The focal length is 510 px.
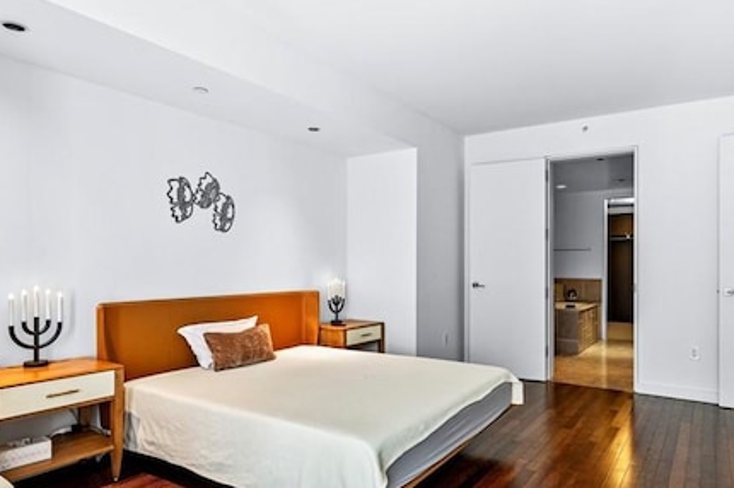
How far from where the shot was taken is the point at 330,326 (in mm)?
4633

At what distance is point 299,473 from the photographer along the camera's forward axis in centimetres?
221

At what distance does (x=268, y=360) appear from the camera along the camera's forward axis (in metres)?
3.68

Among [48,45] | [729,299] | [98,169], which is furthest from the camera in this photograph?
[729,299]

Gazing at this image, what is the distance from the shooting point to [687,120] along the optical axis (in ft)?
14.6

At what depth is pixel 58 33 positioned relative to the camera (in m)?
2.57

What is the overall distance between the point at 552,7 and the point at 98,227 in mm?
2998

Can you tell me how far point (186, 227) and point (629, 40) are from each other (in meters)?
3.24

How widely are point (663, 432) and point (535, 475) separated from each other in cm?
133

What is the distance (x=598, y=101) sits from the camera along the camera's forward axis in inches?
175

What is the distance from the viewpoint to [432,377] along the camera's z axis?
308 centimetres

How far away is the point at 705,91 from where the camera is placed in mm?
4136

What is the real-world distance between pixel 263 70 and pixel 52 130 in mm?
1270

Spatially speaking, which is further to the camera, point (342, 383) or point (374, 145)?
point (374, 145)

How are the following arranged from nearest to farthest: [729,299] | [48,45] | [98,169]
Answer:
[48,45], [98,169], [729,299]

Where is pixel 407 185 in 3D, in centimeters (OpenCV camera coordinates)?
(40, -56, 493)

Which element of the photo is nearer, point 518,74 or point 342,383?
point 342,383

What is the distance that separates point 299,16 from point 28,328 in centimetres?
234

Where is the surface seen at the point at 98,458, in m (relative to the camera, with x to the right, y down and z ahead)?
(-1.64, 1.31, 3.15)

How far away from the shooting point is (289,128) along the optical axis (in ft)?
13.8

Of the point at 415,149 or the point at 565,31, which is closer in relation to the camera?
the point at 565,31

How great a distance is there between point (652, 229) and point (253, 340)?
3660 mm

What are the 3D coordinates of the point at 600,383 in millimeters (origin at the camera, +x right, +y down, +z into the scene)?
(2368, 1413, 5028)
